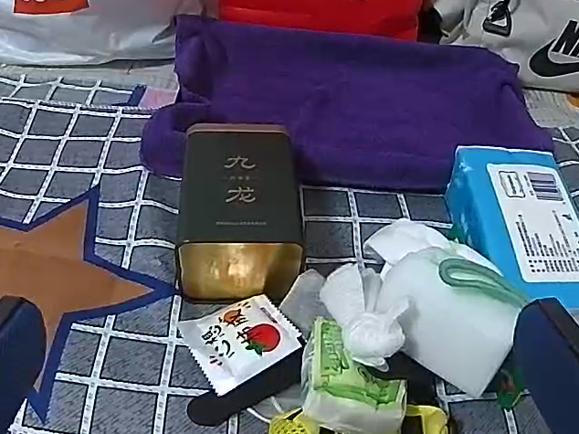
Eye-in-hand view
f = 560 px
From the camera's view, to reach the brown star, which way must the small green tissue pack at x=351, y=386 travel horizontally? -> left
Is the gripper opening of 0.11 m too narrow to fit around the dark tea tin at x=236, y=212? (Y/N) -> N
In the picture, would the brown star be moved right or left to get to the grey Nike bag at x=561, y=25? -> right
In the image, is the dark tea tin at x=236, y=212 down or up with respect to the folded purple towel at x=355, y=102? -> down
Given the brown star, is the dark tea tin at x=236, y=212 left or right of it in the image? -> right
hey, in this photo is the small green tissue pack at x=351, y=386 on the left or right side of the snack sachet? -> right
